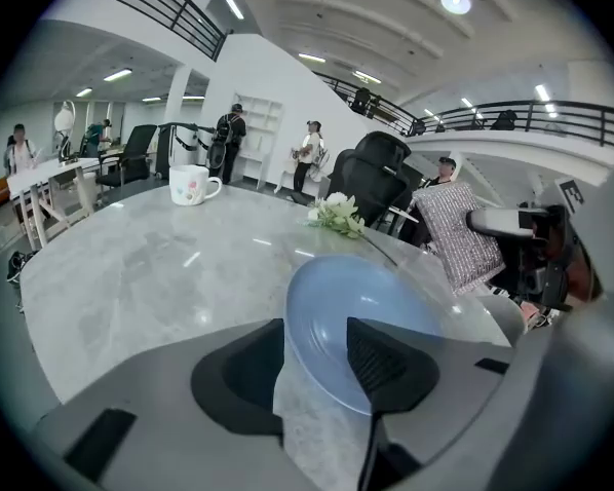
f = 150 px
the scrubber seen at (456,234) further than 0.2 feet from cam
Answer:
yes
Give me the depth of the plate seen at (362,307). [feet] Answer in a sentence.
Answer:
I'd say 0.8 feet.
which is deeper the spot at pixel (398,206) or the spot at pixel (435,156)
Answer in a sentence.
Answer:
The spot at pixel (435,156) is further.
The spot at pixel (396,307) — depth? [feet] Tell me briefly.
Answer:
Depth: 0.8 feet.
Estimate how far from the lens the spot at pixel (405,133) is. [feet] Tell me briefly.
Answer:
Approximately 12.4 feet.
